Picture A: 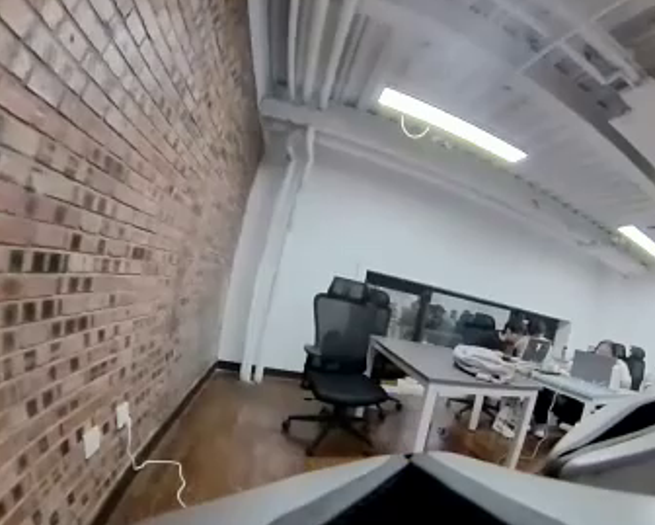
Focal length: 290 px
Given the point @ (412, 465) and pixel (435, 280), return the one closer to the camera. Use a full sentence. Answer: When the point @ (412, 465) and pixel (435, 280) are compared by distance to the camera, the closer is the point @ (412, 465).
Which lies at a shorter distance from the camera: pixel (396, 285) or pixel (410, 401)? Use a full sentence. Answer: Of pixel (396, 285) and pixel (410, 401), the camera is closer to pixel (410, 401).
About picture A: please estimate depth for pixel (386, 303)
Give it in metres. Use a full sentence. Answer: From the look of it, pixel (386, 303) is 2.82 metres from the camera.
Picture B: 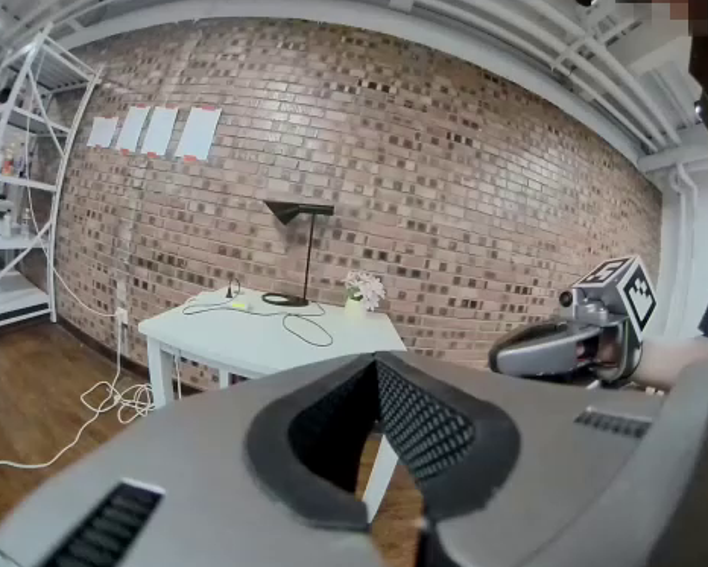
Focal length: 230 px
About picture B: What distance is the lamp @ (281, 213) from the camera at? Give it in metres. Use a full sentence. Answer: The depth of the lamp @ (281, 213) is 0.92 metres.
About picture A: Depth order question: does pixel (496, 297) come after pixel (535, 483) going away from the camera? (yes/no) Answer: Yes.
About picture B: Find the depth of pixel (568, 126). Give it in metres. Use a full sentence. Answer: Along the camera's viewing axis, pixel (568, 126) is 1.01 metres out.
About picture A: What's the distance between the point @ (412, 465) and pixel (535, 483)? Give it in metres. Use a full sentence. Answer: Measured in 3D, the distance from the point @ (412, 465) to pixel (535, 483) is 0.04 metres.
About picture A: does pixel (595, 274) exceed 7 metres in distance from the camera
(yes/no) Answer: No.
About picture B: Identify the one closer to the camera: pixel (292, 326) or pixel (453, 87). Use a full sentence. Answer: Comparing pixel (292, 326) and pixel (453, 87), the smaller distance from the camera belongs to pixel (292, 326).
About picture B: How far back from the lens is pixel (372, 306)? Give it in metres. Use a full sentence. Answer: Pixel (372, 306) sits 1.00 metres from the camera.
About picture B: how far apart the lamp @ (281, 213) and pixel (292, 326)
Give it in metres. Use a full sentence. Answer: The direct distance between the lamp @ (281, 213) and pixel (292, 326) works out to 0.47 metres.
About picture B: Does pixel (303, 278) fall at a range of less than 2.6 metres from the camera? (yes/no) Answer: Yes.
